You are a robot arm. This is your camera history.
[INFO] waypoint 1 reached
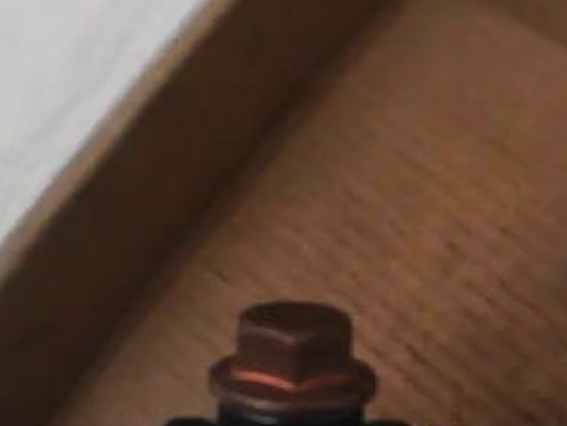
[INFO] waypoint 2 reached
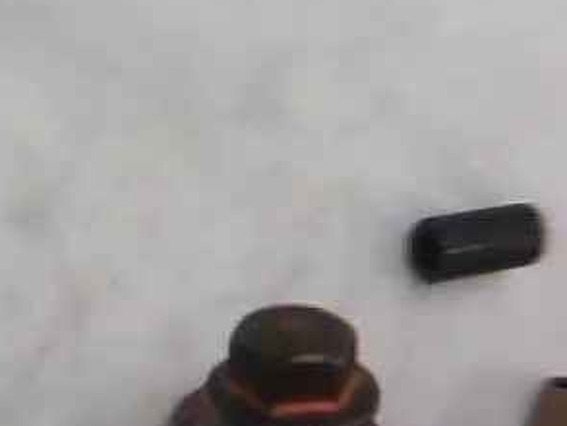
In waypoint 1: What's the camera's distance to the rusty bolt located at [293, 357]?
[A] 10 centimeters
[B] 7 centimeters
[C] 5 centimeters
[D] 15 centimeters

[A] 10 centimeters

